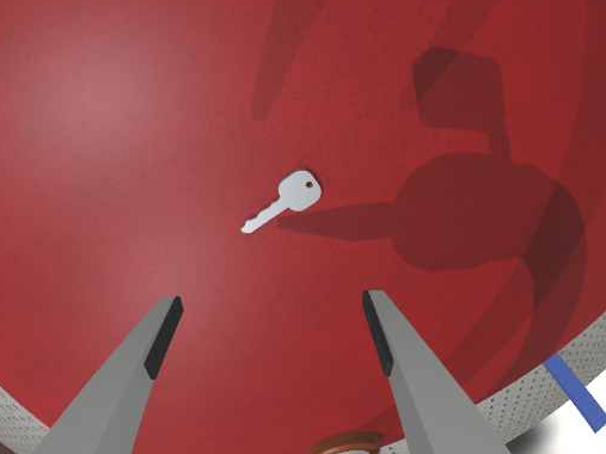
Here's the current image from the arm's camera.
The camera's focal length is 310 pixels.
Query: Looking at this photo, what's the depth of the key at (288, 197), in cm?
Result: 17.7 cm
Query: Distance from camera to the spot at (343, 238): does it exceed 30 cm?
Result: no
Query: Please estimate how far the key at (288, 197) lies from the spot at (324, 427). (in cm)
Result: 27.3 cm
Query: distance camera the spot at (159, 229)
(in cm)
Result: 17.9 cm
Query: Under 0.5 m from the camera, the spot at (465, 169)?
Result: yes
